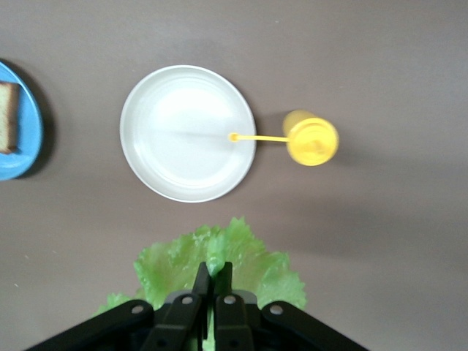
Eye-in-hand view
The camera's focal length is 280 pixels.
Determine the physical width of the plate located at x=180, y=112.
(A) 11.8 centimeters
(B) 20.0 centimeters
Answer: B
